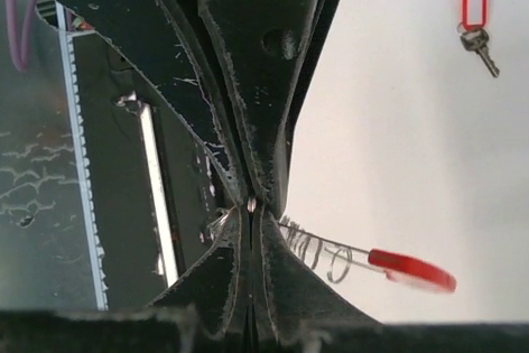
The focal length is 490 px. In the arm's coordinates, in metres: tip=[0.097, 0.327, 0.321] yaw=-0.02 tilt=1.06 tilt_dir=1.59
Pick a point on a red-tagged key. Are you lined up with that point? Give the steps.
Red-tagged key: pixel (475, 10)
Where the gripper would land if lowered straight down: (279, 233)
Offset right in the picture: about 0.194 m
Offset up in the picture: about 0.212 m
Picture right, in the arm's axes = (cos(yaw), sin(yaw)) = (cos(-0.02), sin(-0.02)) = (1.000, -0.020)
Picture up, in the arm's axes = (-sin(yaw), cos(yaw)) = (0.020, 1.000)
Move = offset right * picture right + offset up * picture up = 0.194 * (1.000, -0.020) + 0.212 * (0.020, 1.000) = (0.198, 0.208) m
New position = tip + move = (0.097, 0.327) + (0.198, 0.208) = (0.295, 0.535) m
Length of the move = sqrt(0.198^2 + 0.208^2) = 0.287 m
Lined up (within 0.02 m)? 0.287 >= 0.02, so no
